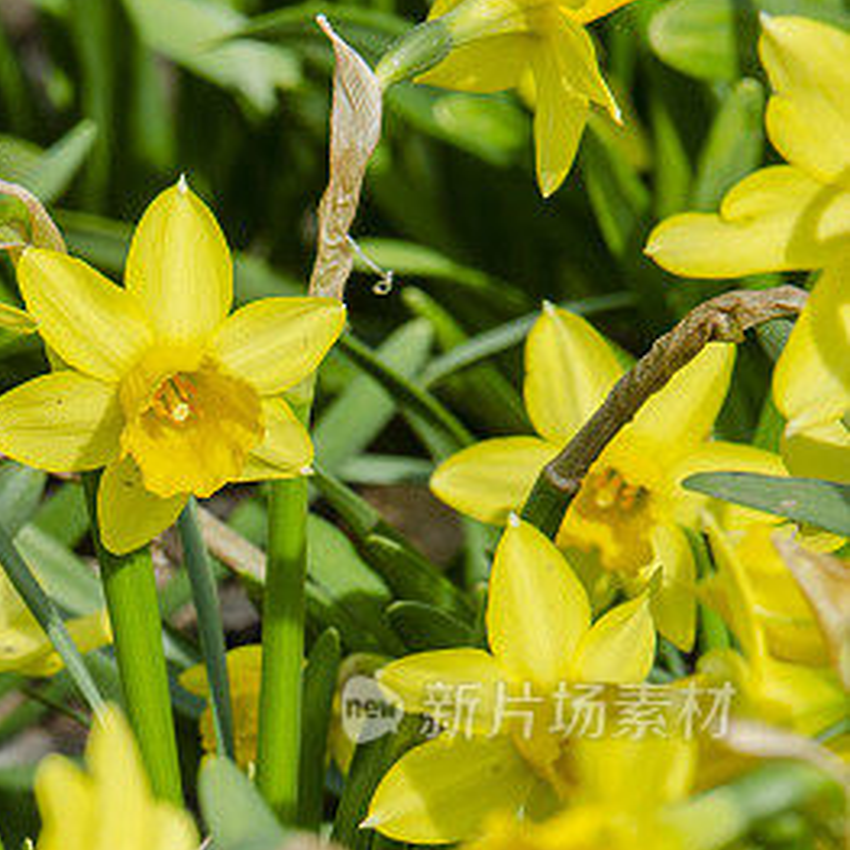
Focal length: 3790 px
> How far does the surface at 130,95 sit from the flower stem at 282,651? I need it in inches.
about 9.1 in
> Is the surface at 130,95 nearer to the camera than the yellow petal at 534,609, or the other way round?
the yellow petal at 534,609
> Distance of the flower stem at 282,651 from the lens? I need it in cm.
about 54.4 cm
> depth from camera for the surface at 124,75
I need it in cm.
about 74.4 cm
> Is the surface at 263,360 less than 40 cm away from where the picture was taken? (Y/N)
N
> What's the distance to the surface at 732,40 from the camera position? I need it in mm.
about 662 mm
